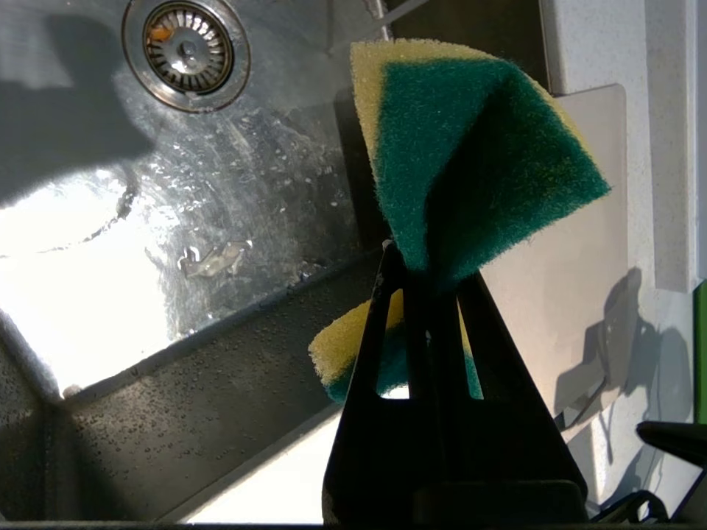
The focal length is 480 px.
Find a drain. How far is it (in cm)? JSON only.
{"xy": [184, 35], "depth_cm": 45.2}
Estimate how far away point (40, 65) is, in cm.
39.2
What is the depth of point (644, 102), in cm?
54.1
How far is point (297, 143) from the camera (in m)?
0.530
